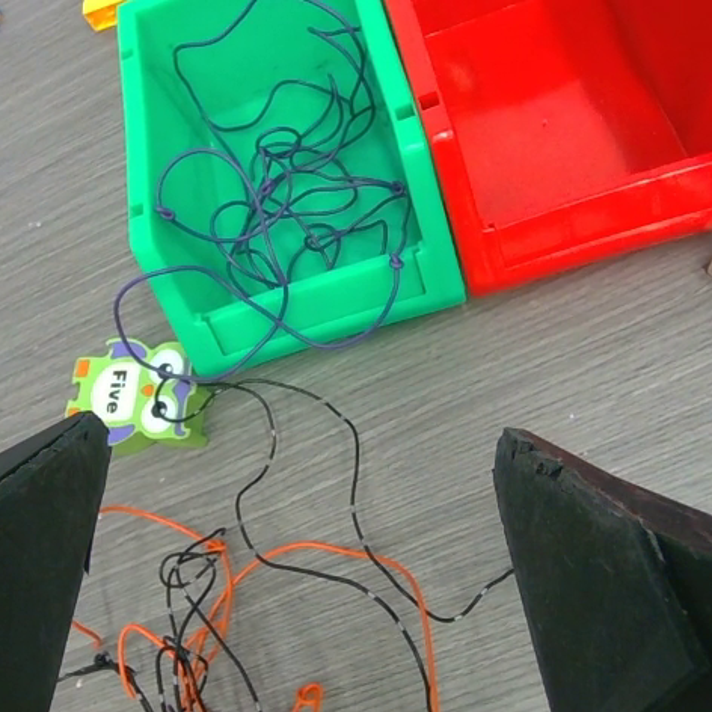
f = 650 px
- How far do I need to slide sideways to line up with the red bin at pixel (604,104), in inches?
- It's 5.5 in to the right.
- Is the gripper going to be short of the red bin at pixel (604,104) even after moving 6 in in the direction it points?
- yep
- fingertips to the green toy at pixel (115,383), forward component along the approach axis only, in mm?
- Estimated 111 mm.
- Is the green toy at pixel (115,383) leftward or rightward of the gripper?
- From what I can see, left.
